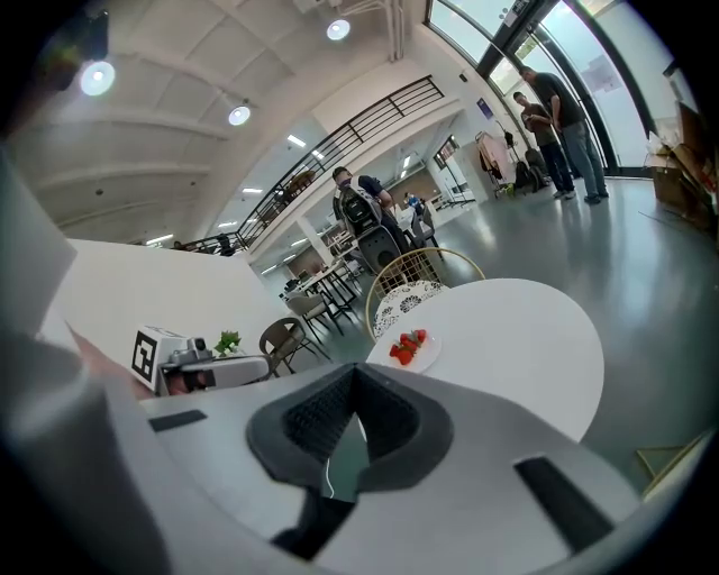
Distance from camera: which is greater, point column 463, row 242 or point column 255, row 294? Point column 255, row 294
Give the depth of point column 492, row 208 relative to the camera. 2.99 m
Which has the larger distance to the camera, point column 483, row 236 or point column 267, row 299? Point column 267, row 299
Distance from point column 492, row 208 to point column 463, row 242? 1.51 m
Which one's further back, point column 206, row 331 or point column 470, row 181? Point column 470, row 181
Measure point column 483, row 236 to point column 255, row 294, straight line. 4.39 m
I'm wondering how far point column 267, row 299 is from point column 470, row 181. 5.96 m
